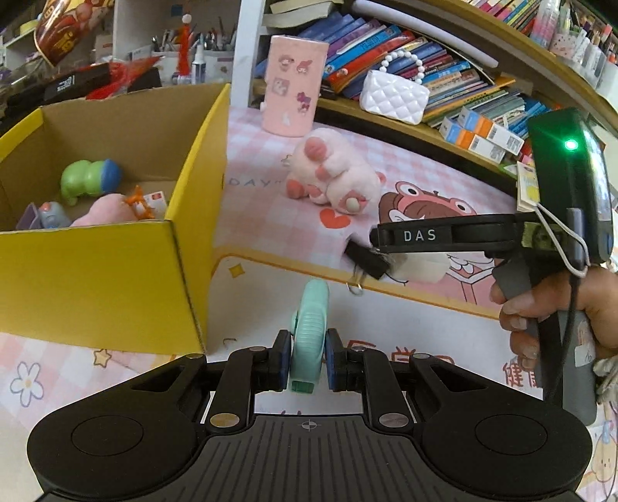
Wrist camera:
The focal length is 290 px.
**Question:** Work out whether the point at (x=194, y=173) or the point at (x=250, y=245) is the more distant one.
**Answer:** The point at (x=250, y=245).

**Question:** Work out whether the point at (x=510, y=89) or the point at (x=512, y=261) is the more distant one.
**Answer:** The point at (x=510, y=89).

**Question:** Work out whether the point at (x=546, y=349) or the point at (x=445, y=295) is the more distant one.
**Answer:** The point at (x=445, y=295).

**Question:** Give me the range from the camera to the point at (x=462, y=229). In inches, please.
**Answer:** 5.7 inches.

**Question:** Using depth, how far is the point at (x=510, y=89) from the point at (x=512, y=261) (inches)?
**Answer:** 22.5 inches.

